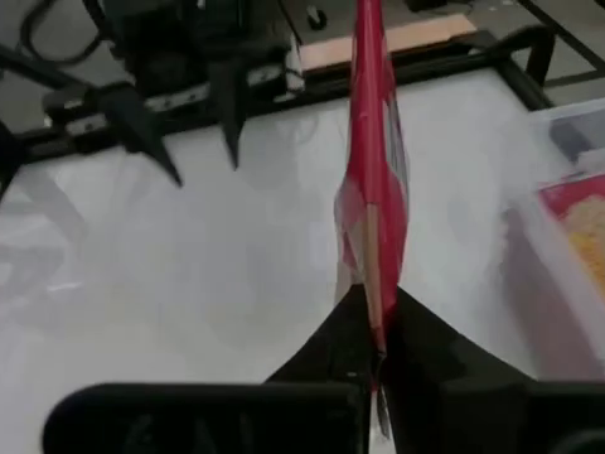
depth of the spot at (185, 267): 43.0 centimetres
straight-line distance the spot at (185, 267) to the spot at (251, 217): 8.8 centimetres
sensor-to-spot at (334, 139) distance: 51.8 centimetres
